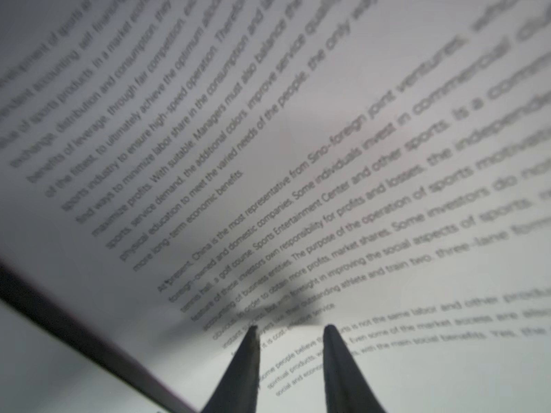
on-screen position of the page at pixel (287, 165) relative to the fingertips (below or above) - Above
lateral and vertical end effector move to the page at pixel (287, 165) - Left by 0.0 cm / up by 6.5 cm
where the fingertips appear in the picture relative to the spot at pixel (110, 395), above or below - Above
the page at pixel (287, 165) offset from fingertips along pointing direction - 1.2 cm
